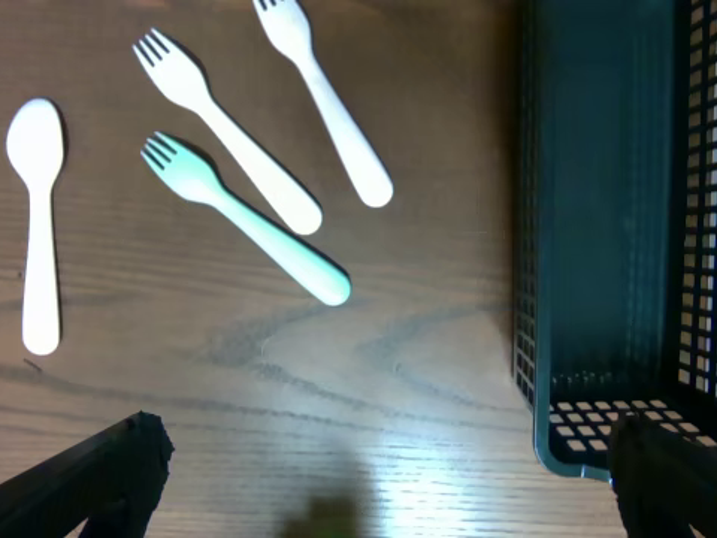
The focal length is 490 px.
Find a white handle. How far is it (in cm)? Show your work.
Pixel: (292, 201)
Endpoints: (208, 104), (316, 230)
Span in the image = sqrt((316 - 208)^2 + (230 - 104)^2) = 166 px
Actual span: about 10.3 cm
Depth = focal length * actual span / span in the image = 490 * 10.3 / 166 = 30.4 cm
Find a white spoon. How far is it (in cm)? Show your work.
Pixel: (36, 135)
Endpoints: (35, 99), (35, 353)
Span in the image = 353 - 99 = 254 px
Actual span: about 16.0 cm
Depth = focal length * actual span / span in the image = 490 * 16.0 / 254 = 30.9 cm
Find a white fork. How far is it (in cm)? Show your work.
Pixel: (172, 69)
Endpoints: (141, 39), (319, 226)
Span in the image = sqrt((319 - 141)^2 + (226 - 39)^2) = 258 px
Actual span: about 16.0 cm
Depth = focal length * actual span / span in the image = 490 * 16.0 / 258 = 30.4 cm
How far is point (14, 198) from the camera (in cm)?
30.4
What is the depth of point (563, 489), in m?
0.331
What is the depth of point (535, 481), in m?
0.330
